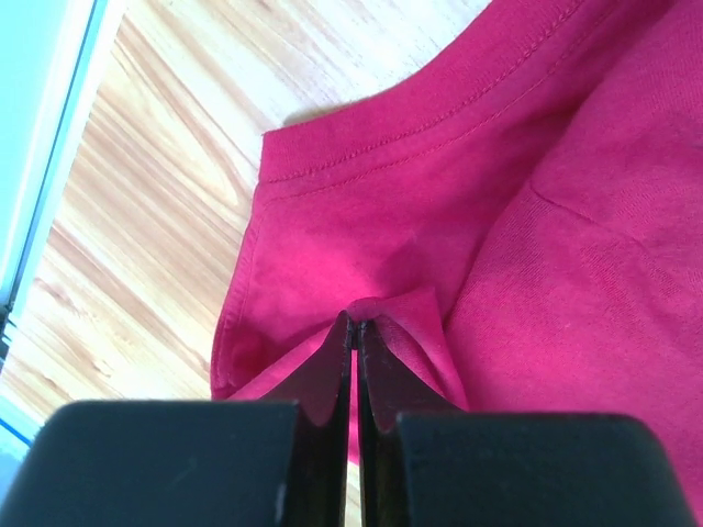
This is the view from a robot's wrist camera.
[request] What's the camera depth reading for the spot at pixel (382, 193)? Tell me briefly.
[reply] Around 5.8 in.
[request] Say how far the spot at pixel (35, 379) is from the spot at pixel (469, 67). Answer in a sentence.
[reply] They're about 16.0 in apart.
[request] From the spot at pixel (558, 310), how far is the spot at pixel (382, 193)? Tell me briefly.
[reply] Around 2.8 in.
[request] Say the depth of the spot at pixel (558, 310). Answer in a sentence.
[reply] It's roughly 5.7 in from the lens.
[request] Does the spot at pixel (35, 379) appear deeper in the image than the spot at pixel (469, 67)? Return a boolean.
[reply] True
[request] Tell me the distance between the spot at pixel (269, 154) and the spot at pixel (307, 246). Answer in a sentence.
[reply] I get 1.5 in.
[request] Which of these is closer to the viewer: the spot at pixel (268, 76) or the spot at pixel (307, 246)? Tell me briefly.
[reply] Looks like the spot at pixel (268, 76).
